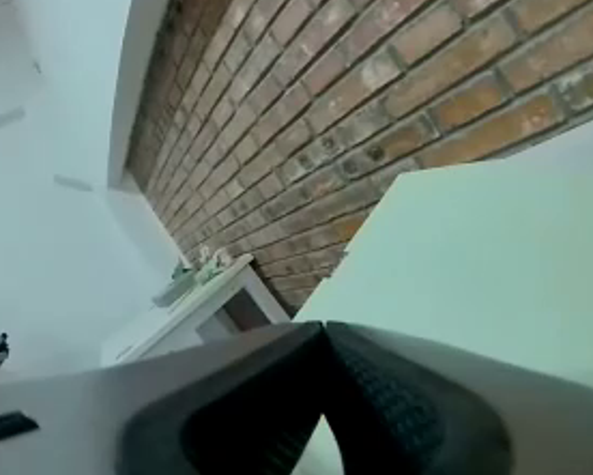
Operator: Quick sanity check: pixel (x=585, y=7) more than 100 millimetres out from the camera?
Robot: Yep
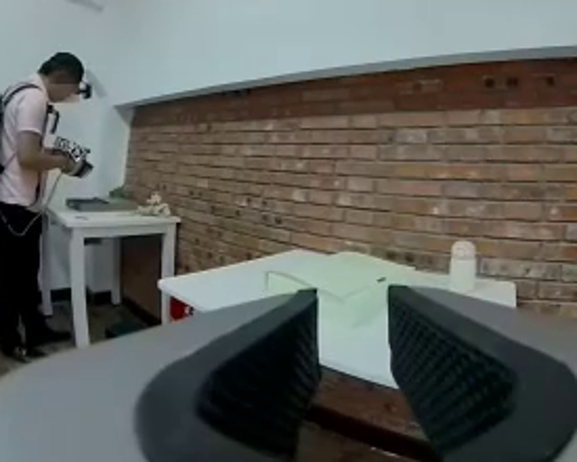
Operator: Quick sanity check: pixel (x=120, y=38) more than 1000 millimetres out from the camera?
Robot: Yep
